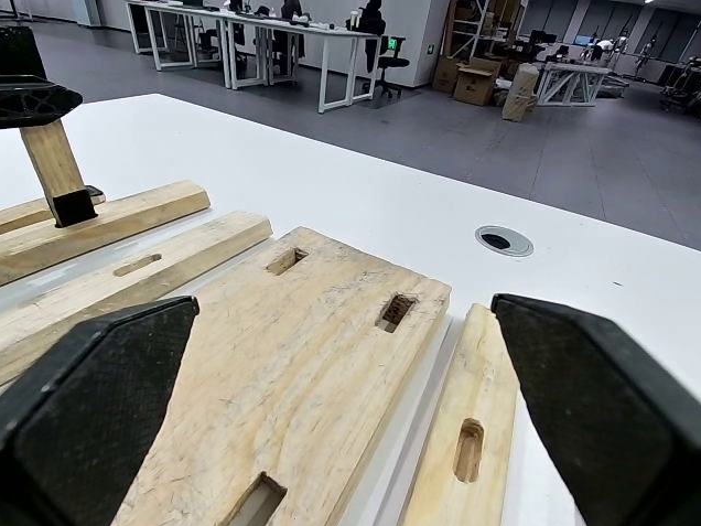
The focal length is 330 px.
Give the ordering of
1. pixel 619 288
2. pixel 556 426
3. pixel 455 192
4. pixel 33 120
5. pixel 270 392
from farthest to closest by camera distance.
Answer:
pixel 455 192, pixel 619 288, pixel 33 120, pixel 270 392, pixel 556 426

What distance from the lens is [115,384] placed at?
0.062m

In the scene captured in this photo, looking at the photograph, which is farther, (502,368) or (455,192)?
(455,192)

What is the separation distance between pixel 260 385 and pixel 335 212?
243 mm

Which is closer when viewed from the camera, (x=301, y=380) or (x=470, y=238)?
(x=301, y=380)

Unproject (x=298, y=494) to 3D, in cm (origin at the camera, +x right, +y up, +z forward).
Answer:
(-2.0, -8.9, 12.3)

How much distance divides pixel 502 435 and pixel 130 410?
0.160 metres

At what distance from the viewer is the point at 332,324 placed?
198mm

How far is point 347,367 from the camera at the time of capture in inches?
6.83

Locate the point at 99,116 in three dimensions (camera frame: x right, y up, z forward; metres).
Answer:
(-0.394, 0.230, 0.537)

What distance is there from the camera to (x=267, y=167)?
447mm

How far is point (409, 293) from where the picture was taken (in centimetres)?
23.0

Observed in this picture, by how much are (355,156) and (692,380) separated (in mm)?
440

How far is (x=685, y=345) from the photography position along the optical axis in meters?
0.258

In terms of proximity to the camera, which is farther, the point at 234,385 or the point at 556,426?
the point at 234,385

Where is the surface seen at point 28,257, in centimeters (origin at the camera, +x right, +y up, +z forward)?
(-21.7, 0.4, 22.3)

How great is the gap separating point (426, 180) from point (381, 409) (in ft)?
1.218

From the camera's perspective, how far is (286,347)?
7.08 inches

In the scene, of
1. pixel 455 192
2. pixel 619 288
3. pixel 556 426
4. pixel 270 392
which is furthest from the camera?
pixel 455 192

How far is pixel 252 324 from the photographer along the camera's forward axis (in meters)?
0.191

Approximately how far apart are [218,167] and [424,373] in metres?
0.363

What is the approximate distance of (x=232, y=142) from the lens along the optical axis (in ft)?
1.640

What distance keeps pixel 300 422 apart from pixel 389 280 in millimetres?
122
